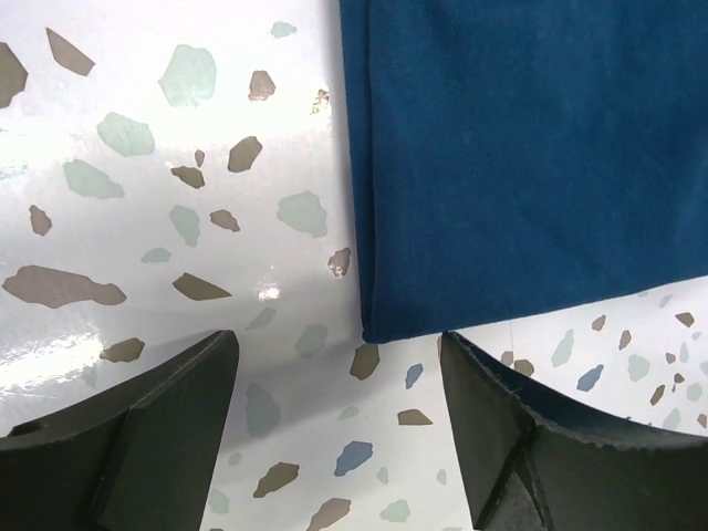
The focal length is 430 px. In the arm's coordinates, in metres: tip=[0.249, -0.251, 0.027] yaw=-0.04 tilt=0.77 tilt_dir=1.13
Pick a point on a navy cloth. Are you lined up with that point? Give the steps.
Navy cloth: at (529, 133)
Going straight down, the gripper lands at: (322, 327)
Offset right in the image ~ 0.081 m
Offset up in the image ~ 0.075 m
Image right, in the arm's axes = (cos(yaw), sin(yaw)) = (cos(-0.04), sin(-0.04)) = (0.999, -0.040)
Image up, in the arm's axes = (-sin(yaw), cos(yaw)) = (0.040, 0.999)
Move = offset right * image right + offset up * image up = 0.081 * (0.999, -0.040) + 0.075 * (0.040, 0.999) = (0.084, 0.072) m
New position = tip + move = (0.249, -0.251) + (0.084, 0.072) = (0.333, -0.179) m
Length of the move = sqrt(0.084**2 + 0.072**2) = 0.111 m
Lined up (within 0.02 m)? 0.111 >= 0.02, so no
